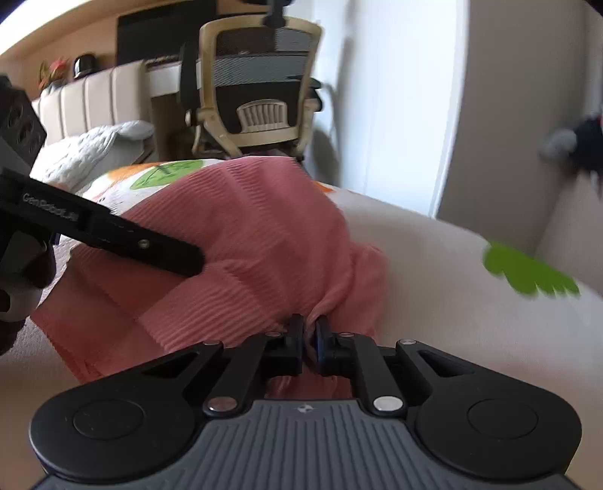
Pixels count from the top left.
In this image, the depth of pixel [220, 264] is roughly 0.127 m.
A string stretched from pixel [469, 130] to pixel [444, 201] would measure 0.172 m.
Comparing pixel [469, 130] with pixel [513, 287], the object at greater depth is pixel [469, 130].
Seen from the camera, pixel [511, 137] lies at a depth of 0.481 m.
